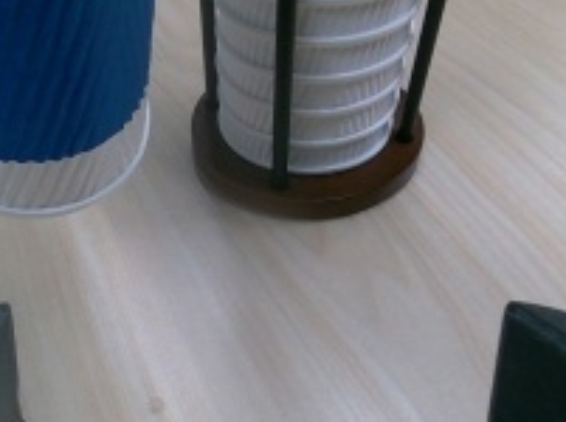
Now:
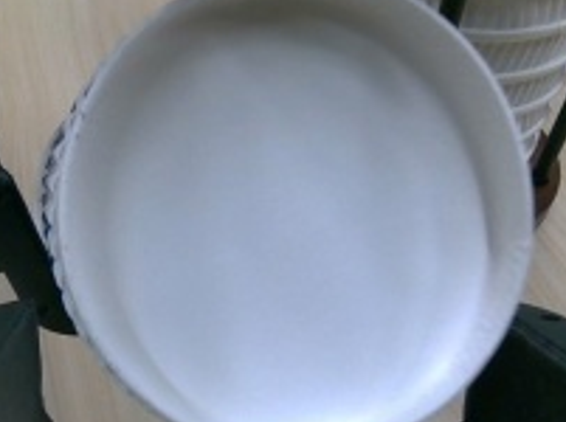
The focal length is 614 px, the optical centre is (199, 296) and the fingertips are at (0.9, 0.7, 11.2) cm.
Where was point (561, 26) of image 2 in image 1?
out of view
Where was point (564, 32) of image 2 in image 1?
out of view
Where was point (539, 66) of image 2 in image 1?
[380, 26]
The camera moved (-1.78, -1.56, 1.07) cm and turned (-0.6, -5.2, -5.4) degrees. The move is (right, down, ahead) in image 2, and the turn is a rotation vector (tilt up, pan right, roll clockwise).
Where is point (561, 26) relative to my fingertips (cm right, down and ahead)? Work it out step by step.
Match in image 1: out of view, so can't triangulate
Depth by eye ~ 18.4 cm
Right of the camera ~ 11.0 cm
Down from the camera ~ -8.2 cm
From the fingertips = (right, down, depth) - fingertips = (11.0, -8.2, 18.4) - (0.9, 0.7, 11.2) = (10.1, -8.9, 7.2) cm
Between the fingers? no
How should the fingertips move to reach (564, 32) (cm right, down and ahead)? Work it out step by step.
Match in image 1: out of view, so can't triangulate
Depth by eye ~ 18.9 cm
Right of the camera ~ 11.4 cm
Down from the camera ~ -8.3 cm
From the fingertips = (right, down, depth) - fingertips = (11.4, -8.3, 18.9) - (0.9, 0.7, 11.2) = (10.5, -9.0, 7.7) cm
Between the fingers? no
